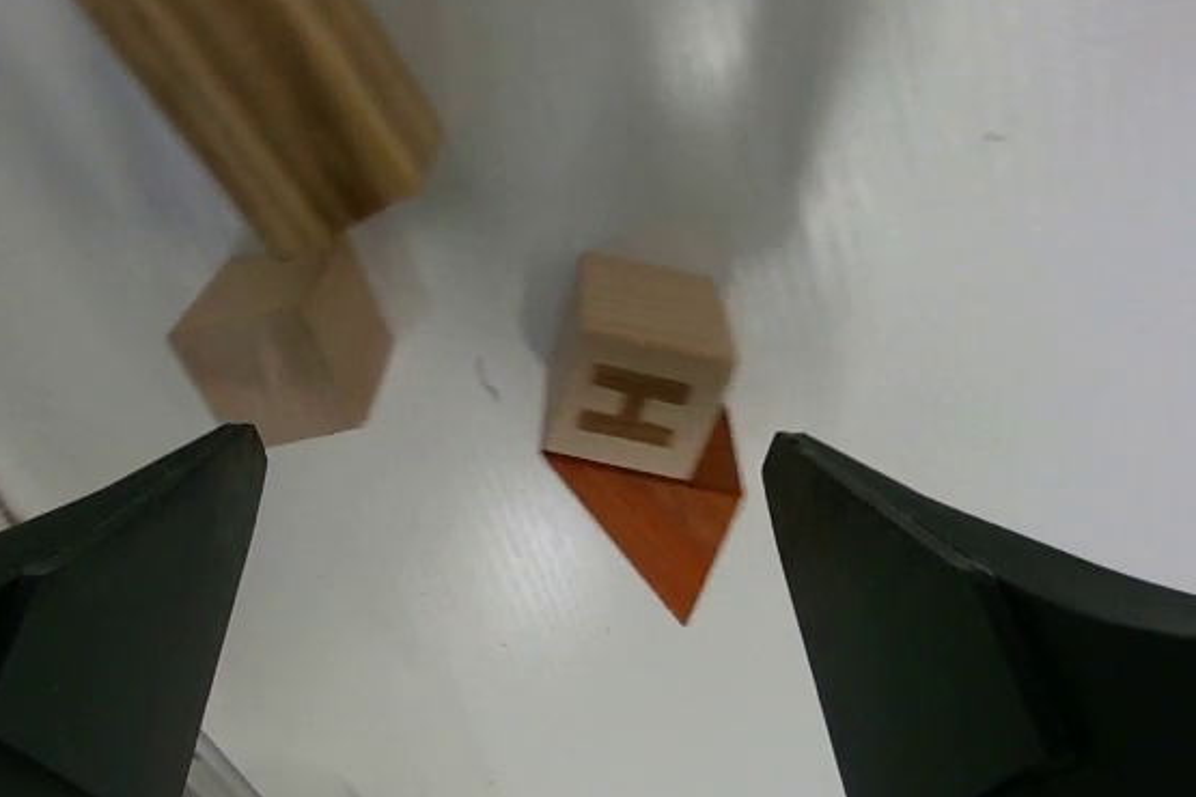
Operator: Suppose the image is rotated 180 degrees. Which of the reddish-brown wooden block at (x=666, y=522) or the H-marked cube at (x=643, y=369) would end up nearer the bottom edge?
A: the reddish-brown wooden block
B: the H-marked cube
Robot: B: the H-marked cube
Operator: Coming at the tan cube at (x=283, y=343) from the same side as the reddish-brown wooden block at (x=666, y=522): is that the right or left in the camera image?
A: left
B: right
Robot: B: right
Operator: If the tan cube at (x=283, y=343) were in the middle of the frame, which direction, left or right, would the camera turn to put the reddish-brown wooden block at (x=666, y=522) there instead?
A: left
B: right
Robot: B: right
